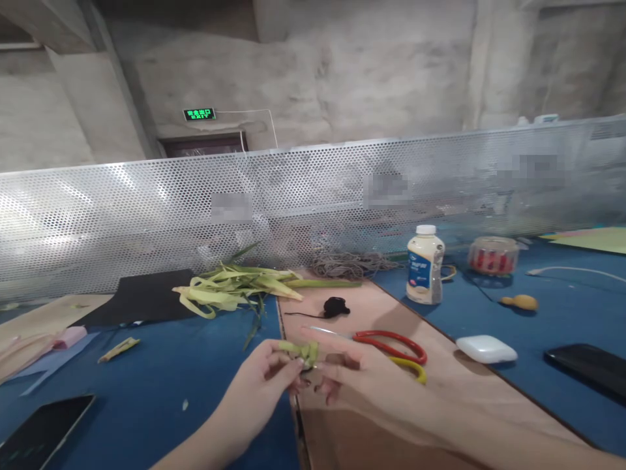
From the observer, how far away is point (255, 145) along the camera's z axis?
2220 millimetres

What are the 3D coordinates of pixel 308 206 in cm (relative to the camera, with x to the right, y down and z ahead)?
(-1.9, -11.9, 63.6)

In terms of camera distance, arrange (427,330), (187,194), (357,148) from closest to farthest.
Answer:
1. (427,330)
2. (187,194)
3. (357,148)

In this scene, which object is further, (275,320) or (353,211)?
(353,211)

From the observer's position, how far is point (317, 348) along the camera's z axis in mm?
264

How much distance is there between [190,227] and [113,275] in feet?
1.08

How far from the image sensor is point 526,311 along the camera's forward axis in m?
0.45

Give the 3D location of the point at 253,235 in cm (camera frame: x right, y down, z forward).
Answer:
(-19.1, 0.1, 63.1)

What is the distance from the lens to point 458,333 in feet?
1.27

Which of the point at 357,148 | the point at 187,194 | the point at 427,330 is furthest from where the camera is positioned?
the point at 357,148

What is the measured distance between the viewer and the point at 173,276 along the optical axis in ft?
1.96

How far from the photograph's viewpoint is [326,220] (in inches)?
26.49

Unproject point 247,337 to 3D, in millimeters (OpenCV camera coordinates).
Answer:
(-126, 256, 373)

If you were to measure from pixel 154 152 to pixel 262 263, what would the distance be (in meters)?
2.39

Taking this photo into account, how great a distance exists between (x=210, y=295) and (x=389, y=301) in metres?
0.42

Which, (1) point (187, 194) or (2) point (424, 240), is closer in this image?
(2) point (424, 240)

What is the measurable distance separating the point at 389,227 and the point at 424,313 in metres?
0.39

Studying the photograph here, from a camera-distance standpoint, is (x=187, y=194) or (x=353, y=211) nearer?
(x=187, y=194)

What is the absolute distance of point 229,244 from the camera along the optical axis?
0.62 metres

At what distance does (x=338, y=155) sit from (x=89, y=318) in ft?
2.88

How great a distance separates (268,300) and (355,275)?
0.854 ft

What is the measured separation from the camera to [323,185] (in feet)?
2.05

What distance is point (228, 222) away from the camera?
1.957 feet
